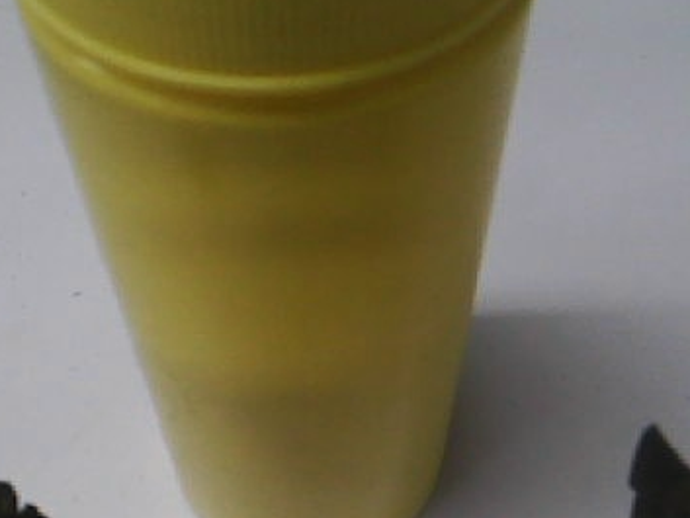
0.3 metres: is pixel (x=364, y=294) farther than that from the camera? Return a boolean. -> false
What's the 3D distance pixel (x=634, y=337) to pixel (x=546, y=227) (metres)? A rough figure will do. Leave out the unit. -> 0.04
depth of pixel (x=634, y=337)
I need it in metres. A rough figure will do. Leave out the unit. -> 0.25
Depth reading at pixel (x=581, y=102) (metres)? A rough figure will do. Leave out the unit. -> 0.30
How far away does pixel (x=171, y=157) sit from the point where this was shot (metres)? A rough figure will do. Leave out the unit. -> 0.11
